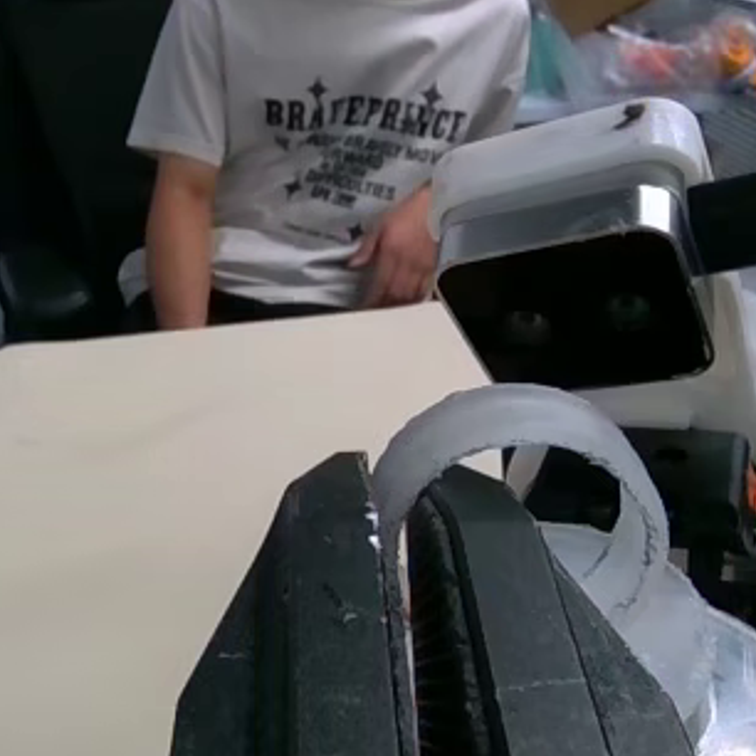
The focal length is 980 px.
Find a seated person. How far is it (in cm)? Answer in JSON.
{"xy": [329, 67], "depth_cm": 110.0}
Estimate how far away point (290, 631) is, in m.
0.07
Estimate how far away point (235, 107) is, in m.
1.11
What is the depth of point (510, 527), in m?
0.08
